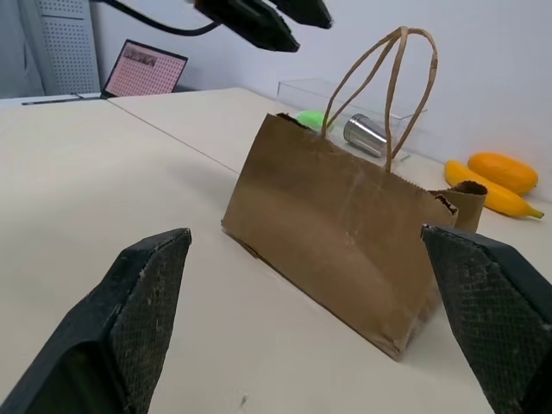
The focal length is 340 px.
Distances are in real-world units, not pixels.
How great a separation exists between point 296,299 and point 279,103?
45.3cm

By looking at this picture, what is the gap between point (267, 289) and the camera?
294 millimetres

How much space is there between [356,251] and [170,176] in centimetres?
27.2

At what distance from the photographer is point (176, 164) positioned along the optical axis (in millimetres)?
474

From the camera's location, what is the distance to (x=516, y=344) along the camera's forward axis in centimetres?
6.4

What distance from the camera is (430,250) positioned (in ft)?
0.327

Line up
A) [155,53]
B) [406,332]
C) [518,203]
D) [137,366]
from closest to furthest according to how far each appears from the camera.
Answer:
[137,366] < [406,332] < [518,203] < [155,53]

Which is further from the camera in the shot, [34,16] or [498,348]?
[34,16]

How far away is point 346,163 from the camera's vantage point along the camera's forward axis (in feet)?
0.890

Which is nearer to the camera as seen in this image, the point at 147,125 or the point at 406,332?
the point at 406,332

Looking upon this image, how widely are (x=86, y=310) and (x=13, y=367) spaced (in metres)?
0.199

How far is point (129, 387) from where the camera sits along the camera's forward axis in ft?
0.207

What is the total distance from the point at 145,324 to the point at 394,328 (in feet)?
0.741

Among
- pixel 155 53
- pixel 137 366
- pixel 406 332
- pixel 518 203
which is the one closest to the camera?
pixel 137 366

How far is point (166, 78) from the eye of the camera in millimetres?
966

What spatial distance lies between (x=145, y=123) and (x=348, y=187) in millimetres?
443

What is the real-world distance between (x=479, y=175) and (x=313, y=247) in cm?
46.8

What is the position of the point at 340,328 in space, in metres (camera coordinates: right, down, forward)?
(0.055, 0.095, 0.269)

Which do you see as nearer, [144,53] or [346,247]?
[346,247]

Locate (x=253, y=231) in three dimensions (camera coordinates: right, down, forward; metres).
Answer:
(-0.017, 0.022, 0.331)

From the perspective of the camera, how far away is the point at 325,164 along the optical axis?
11.10 inches

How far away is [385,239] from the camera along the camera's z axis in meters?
0.254

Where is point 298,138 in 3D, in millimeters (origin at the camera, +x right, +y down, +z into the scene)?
(25, -61, 296)
